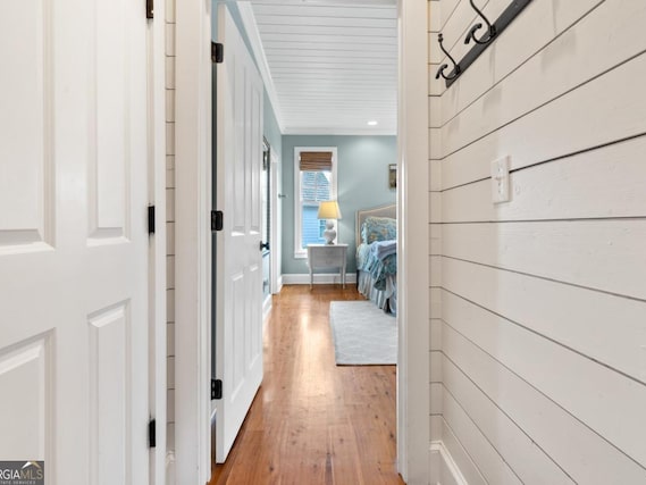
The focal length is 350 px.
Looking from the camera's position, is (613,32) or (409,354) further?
(409,354)

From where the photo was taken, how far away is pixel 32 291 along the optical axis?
722mm

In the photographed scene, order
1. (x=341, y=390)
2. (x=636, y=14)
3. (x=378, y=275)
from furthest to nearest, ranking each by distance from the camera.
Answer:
(x=378, y=275) > (x=341, y=390) > (x=636, y=14)

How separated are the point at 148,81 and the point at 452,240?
1.18 meters

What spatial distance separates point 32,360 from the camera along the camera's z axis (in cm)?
73

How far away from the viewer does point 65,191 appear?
2.68 ft

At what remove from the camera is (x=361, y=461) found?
1.51 m

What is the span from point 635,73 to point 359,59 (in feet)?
10.0

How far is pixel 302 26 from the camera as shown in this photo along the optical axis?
8.84 feet

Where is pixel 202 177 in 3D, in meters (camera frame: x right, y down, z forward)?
(-0.46, -0.25, 1.37)

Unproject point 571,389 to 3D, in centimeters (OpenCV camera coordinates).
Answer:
(49, 29, 67)

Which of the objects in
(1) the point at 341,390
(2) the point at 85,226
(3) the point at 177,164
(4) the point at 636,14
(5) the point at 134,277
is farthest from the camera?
(1) the point at 341,390

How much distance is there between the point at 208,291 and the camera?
4.70 ft

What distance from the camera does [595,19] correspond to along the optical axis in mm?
606

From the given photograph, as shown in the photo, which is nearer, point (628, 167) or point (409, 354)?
point (628, 167)

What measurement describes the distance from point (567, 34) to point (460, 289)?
30.4 inches

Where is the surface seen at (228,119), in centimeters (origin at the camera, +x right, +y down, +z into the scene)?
(-41, -54, 156)

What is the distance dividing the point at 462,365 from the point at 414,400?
284 mm

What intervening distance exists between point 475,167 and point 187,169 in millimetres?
1014

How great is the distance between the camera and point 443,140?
4.36ft

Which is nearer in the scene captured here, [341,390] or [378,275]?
[341,390]

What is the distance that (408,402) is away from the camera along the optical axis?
1347 mm

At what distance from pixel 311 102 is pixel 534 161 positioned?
4.07 metres
